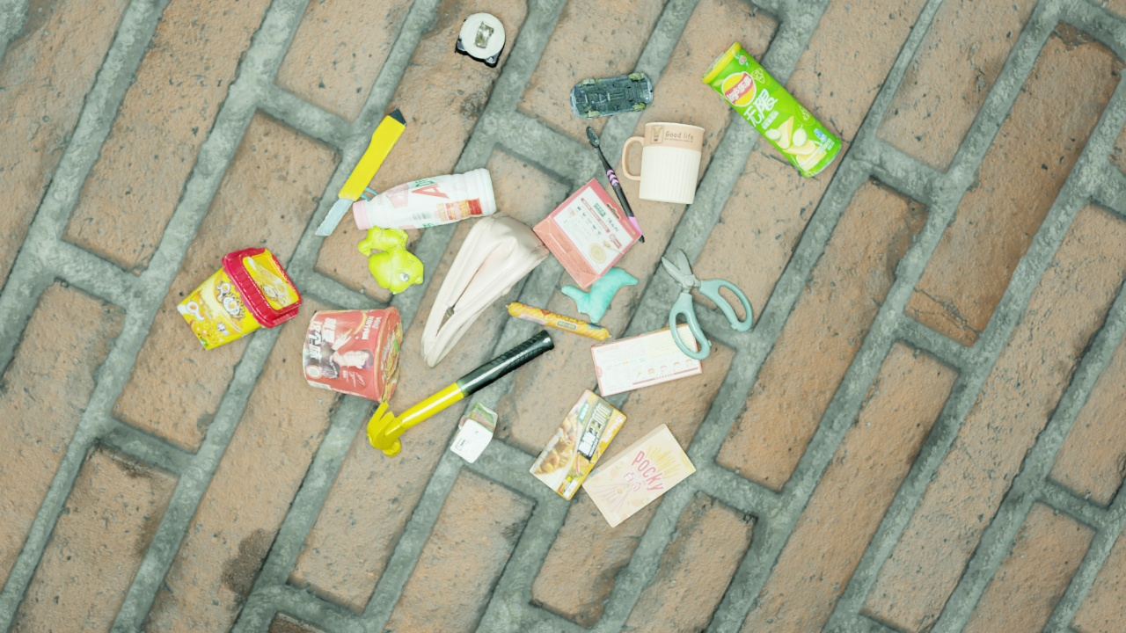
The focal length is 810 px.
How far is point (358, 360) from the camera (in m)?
1.081
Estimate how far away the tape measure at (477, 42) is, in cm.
114.3
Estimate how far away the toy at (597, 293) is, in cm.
119.5
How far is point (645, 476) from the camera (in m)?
1.217
